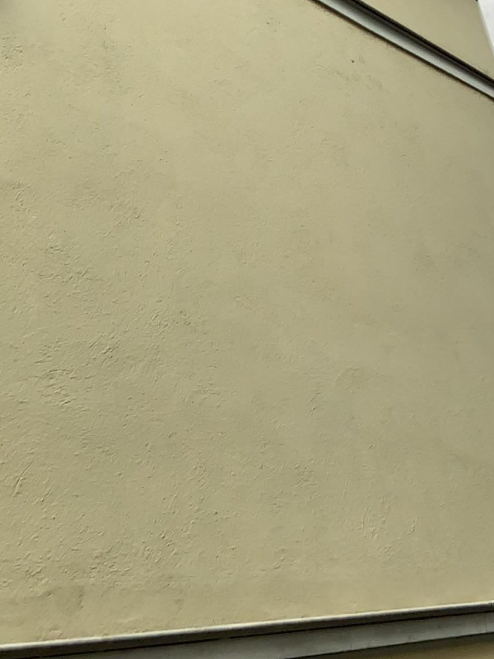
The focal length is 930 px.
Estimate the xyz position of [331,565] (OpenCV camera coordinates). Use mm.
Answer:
(271, 747, 3011)

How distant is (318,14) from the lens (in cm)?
439

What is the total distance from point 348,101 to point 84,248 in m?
1.90

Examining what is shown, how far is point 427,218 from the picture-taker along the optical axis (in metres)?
4.29

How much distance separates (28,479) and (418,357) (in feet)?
6.17

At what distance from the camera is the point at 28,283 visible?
2632 mm

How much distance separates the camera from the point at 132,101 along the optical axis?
3.21m

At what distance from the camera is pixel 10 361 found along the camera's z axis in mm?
2499

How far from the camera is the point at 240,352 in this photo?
3105mm

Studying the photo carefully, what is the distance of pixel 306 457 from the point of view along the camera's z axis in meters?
3.13

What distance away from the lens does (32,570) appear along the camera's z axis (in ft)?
7.63

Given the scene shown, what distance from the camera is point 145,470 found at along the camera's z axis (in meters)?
2.66

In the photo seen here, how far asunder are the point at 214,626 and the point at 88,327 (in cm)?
89

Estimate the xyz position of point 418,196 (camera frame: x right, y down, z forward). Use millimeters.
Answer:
(810, -626, 4312)

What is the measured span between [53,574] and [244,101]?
2052 millimetres

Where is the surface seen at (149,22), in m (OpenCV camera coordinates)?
(-0.37, -1.15, 3.44)

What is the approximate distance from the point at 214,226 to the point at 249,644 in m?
1.38
